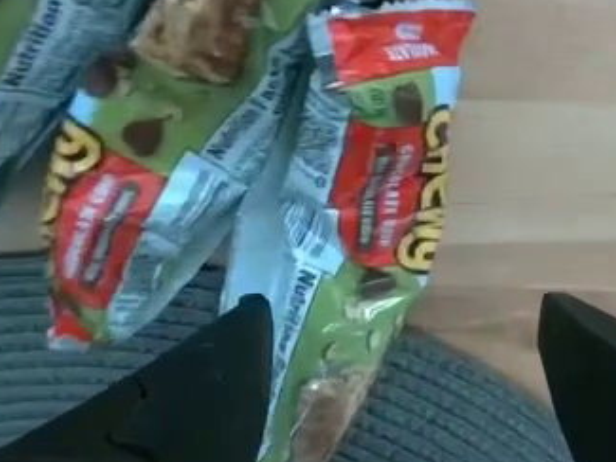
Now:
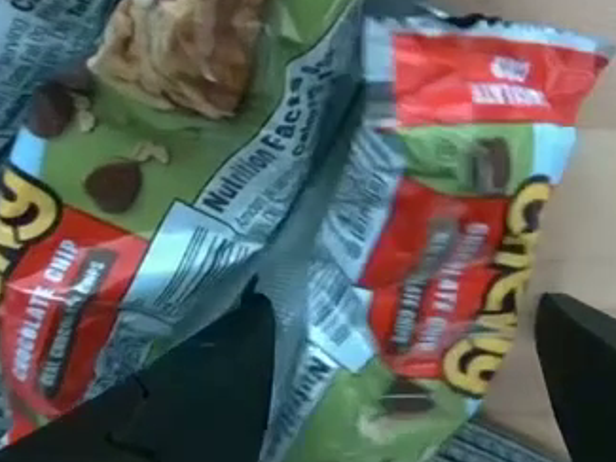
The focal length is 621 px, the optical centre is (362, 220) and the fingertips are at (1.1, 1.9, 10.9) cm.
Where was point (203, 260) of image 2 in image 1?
[205, 196]
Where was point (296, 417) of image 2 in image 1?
[298, 317]
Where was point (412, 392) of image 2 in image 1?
[378, 278]
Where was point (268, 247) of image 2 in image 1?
[252, 189]
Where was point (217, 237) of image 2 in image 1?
[216, 179]
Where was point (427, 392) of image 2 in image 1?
[389, 276]
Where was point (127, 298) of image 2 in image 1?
[149, 220]
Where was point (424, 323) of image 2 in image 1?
[379, 225]
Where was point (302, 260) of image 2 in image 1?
[272, 205]
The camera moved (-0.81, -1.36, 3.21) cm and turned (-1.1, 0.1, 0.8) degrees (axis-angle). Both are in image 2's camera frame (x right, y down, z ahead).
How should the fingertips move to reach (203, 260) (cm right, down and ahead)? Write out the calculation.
Match in image 1: (205, 196)
Lens distortion: small
Corrected for the turn = (205, 196) rotated by (1.1, -0.1, -0.8) degrees = (203, 186)
Disparity in y = 186 − 260 = -74 px
Pixels from centre = 186 − 220 = -34 px
Depth = (focal length × move down − pixels from centre × move ahead) ÷ disparity = (621 × (-1.36) − (-34) × 3.21) ÷ (-74) = (-844.56 − (-109.14)) ÷ (-74) = -735.42 ÷ (-74) = 9.9 cm
Right of the camera = (x − centre x) × depth ÷ focal length = (203 − 362) × 9.9 ÷ 621 = -2.5 cm
Down from the camera = (y − centre y) × depth ÷ focal length = (260 − 220) × 9.9 ÷ 621 = 0.6 cm
Offset = (right, down, depth) − fingertips = (-2.5, 0.6, 9.9) − (1.1, 1.9, 10.9) = (-3.6, -1.3, -1.0) cm
Between the fingers? maybe
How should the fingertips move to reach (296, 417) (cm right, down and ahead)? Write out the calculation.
Match in image 1: (298, 317)
Lens distortion: small
Corrected for the turn = (298, 317) rotated by (1.1, -0.1, -0.8) degrees = (298, 306)
Disparity in y = 306 − 417 = -111 px
Pixels from centre = 306 − 220 = 86 px
Depth = (focal length × move down − pixels from centre × move ahead) ÷ disparity = (621 × (-1.36) − 86 × 3.21) ÷ (-111) = (-844.56 − 276.06) ÷ (-111) = -1120.62 ÷ (-111) = 10.1 cm
Right of the camera = (x − centre x) × depth ÷ focal length = (296 − 362) × 10.1 ÷ 621 = -1.1 cm
Down from the camera = (y − centre y) × depth ÷ focal length = (417 − 220) × 10.1 ÷ 621 = 3.2 cm
Offset = (right, down, depth) − fingertips = (-1.1, 3.2, 10.1) − (1.1, 1.9, 10.9) = (-2.2, 1.3, -0.8) cm
Between the fingers? maybe
